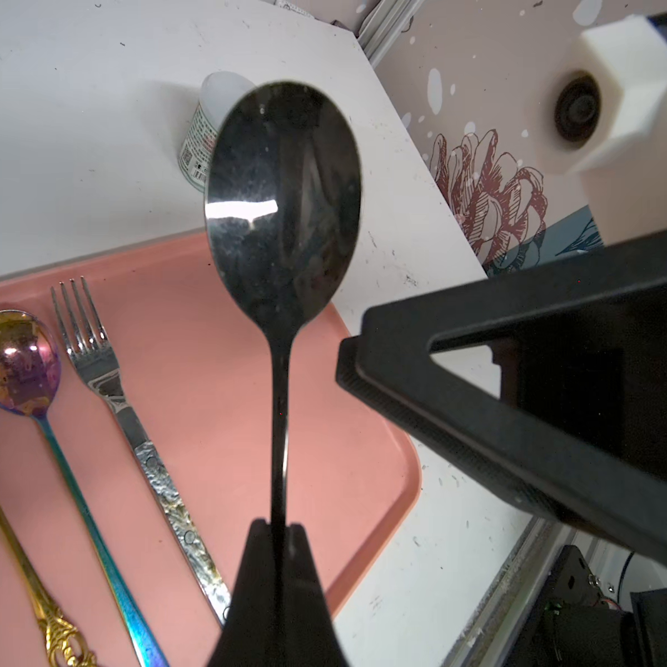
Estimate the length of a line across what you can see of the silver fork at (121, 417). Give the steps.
True size ≈ 19.9 cm
Endpoints: (60, 283), (202, 592)
Apparent size = √((202 − 60)² + (592 − 283)²) = 340 px
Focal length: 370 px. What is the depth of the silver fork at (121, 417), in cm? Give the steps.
Distance from the camera = focal length × true size / apparent size = 370 × 19.9 / 340 = 21.7 cm
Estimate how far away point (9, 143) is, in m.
0.263
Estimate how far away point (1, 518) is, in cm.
18.7
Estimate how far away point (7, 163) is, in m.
0.257
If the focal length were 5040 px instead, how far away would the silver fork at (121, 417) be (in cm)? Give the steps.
Distance from the camera = focal length × true size / apparent size = 5040 × 19.9 / 340 = 295.0 cm
